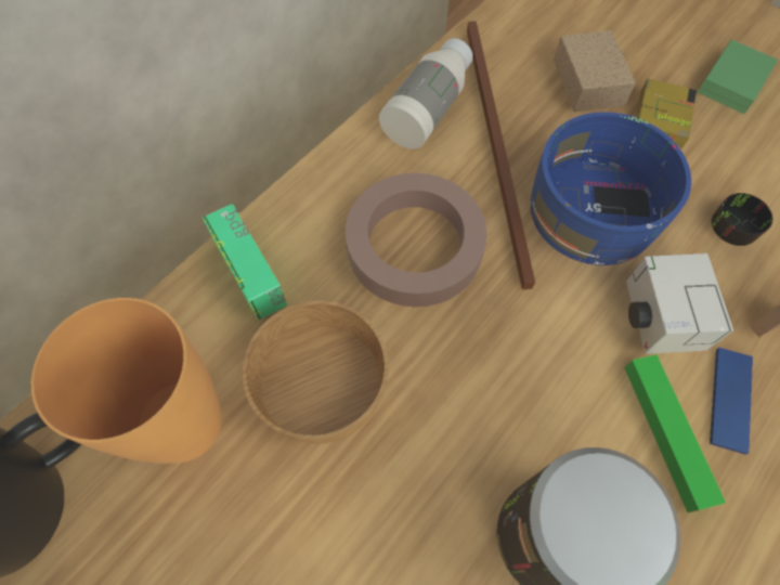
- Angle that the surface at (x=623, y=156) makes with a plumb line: 4°
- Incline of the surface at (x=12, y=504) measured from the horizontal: 87°
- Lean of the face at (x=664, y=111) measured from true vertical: 90°
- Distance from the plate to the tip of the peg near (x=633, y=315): 0.9 centimetres
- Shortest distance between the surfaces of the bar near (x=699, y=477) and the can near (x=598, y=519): 5.6 centimetres
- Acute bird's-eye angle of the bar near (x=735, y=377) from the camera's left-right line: 73°
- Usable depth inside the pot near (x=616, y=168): 5.4 centimetres
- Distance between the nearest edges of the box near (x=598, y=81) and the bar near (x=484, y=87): 7.0 centimetres
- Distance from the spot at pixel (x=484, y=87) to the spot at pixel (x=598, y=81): 10.0 centimetres
